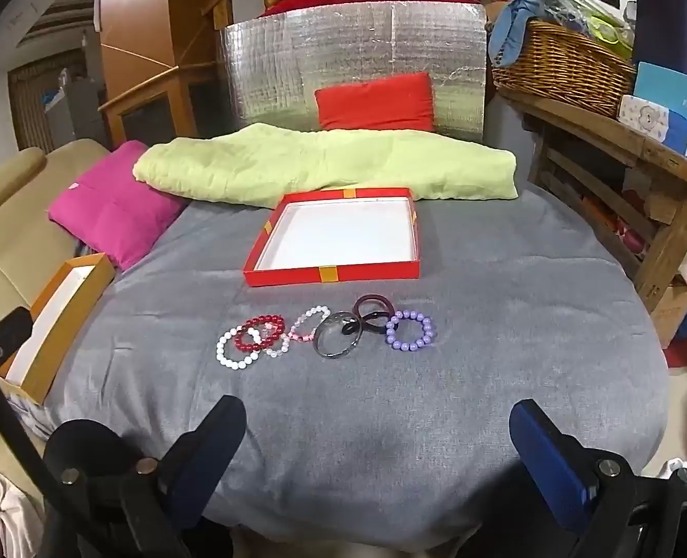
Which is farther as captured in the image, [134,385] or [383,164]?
[383,164]

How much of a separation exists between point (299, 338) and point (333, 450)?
14.9 cm

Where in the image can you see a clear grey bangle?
(338,341)

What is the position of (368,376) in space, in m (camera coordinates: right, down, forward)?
(0.027, 0.108, 0.339)

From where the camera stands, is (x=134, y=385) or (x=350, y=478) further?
(x=134, y=385)

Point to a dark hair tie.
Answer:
(370, 313)

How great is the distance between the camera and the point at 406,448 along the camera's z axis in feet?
0.896

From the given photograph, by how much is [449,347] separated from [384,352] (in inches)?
3.05

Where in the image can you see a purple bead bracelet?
(411, 331)

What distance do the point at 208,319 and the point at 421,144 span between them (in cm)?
57.7

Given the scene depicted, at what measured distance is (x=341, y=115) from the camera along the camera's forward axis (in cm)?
104.5

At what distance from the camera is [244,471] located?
282 millimetres

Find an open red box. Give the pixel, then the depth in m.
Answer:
(334,273), 0.459 m

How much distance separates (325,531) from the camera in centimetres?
26.7

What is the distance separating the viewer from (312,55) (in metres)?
0.971

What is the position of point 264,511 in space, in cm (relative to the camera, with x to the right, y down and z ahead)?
(-9.3, 24.6, 26.8)

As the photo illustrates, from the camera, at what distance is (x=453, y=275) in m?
0.454

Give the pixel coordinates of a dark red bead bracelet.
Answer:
[260, 334]

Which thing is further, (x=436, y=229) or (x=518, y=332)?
(x=436, y=229)

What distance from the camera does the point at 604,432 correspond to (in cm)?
23.1

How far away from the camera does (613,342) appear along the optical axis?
1.032 feet

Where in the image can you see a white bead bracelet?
(233, 353)

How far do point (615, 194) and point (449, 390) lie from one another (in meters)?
0.775
